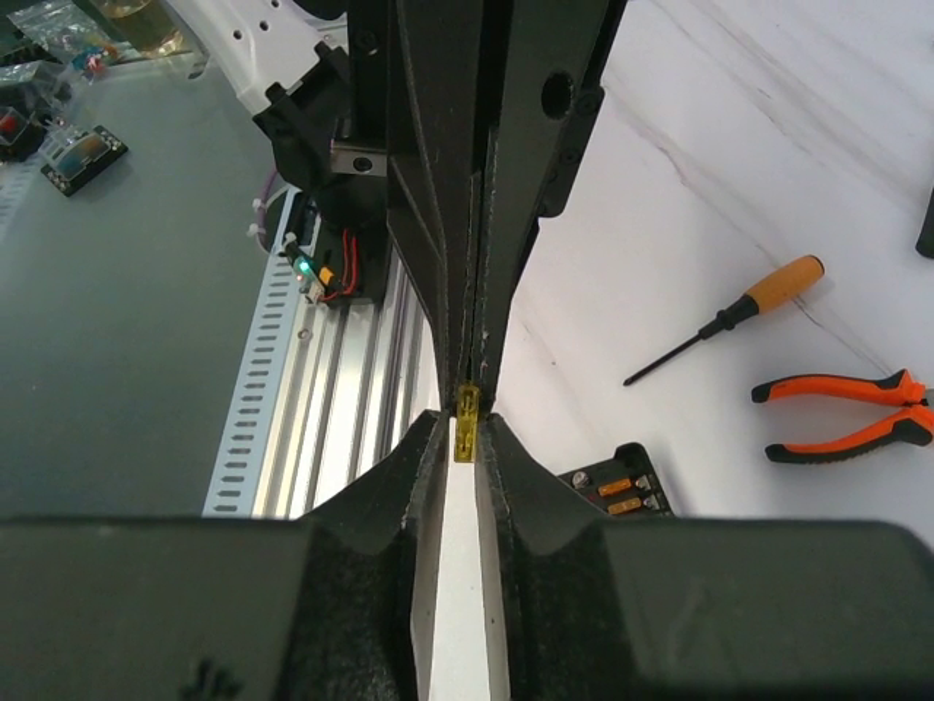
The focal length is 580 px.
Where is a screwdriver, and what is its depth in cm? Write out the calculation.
Position in the image: (790, 281)
Edge pixels: (624, 380), (821, 262)
Size in the image = sqrt((821 - 624)^2 + (380 - 262)^2) = 230 px
Actual size ≈ 15.8 cm
Depth = focal length * actual size / size in the image = 580 * 15.8 / 230 = 39.8 cm
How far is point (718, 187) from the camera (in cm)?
46.8
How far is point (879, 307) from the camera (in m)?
0.392
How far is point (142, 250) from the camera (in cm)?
57.9
